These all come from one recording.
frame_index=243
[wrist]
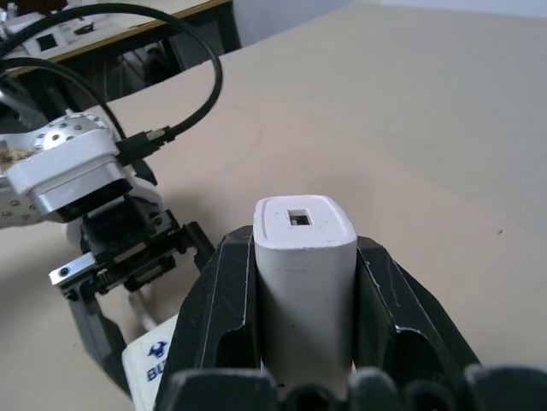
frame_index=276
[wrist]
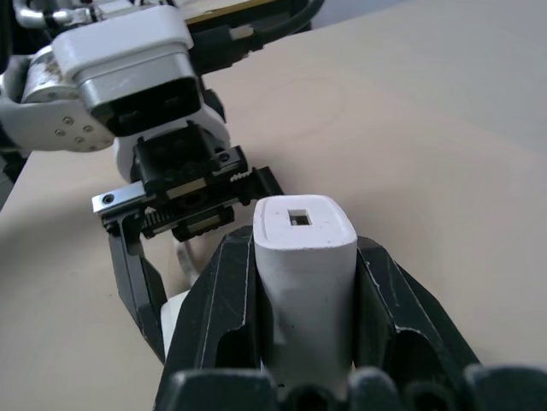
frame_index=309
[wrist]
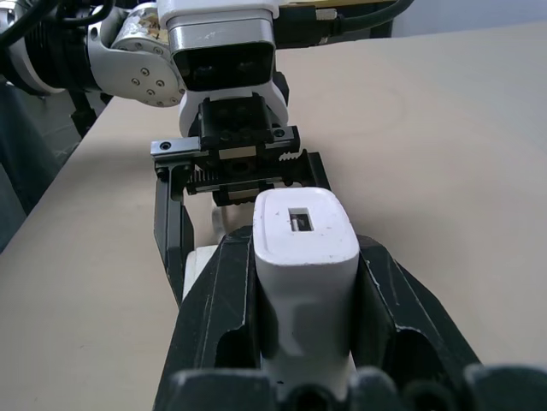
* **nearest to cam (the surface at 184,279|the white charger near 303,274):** the white charger near 303,274
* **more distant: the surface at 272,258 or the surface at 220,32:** the surface at 220,32
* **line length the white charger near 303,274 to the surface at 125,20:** 24.3 centimetres
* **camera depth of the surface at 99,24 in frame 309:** 21.6 centimetres
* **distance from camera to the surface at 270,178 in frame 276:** 17.8 centimetres
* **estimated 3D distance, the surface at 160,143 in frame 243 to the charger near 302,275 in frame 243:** 14.8 centimetres
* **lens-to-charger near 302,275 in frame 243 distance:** 6.8 centimetres
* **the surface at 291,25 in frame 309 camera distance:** 14.8 centimetres
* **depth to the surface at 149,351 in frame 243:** 16.7 centimetres
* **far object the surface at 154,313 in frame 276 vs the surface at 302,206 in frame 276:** the surface at 154,313 in frame 276
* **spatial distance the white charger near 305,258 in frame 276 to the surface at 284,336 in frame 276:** 1.8 centimetres
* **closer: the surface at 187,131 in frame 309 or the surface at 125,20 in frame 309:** the surface at 187,131 in frame 309
